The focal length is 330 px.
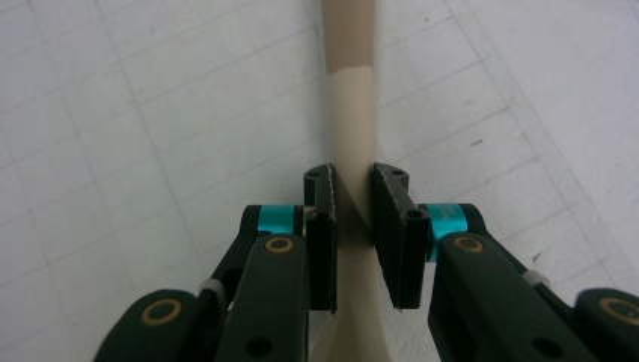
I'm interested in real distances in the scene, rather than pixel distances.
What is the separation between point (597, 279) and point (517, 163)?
0.044 m

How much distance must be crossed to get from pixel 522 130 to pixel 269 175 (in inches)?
3.52

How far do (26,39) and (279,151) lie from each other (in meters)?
0.107

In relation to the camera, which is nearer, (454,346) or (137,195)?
(454,346)

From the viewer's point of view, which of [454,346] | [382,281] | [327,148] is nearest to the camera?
[454,346]

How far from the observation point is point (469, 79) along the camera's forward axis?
0.117 meters

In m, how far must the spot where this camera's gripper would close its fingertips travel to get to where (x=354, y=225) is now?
0.021

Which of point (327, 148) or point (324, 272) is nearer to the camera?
point (324, 272)

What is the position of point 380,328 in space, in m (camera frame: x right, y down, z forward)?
(0.017, 0.042, 0.093)

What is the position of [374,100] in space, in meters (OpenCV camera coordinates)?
(0.020, -0.028, 0.116)

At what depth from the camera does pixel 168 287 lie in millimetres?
109

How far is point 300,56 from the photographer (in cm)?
12.0

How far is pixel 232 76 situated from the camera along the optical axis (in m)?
0.119

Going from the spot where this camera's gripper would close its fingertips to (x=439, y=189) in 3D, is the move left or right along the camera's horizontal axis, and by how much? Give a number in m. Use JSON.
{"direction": "right", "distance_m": 0.032}

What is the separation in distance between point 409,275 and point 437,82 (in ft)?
0.246

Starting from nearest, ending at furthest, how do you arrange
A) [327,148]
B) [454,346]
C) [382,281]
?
[454,346] < [382,281] < [327,148]

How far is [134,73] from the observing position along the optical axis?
121mm

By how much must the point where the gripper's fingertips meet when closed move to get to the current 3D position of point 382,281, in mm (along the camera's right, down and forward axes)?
(9, 22, -20)

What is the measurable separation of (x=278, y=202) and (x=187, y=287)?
4.1 centimetres

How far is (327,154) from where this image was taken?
11.3cm

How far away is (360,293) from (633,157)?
0.105 metres

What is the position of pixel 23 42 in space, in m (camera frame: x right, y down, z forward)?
(-0.112, -0.052, 0.124)

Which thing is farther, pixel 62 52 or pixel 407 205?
pixel 62 52

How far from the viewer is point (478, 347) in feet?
0.168

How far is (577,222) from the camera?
10.8 cm

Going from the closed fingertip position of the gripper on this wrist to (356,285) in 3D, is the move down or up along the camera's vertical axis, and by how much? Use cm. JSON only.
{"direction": "down", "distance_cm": 2.3}

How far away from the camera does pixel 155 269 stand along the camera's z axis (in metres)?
0.110
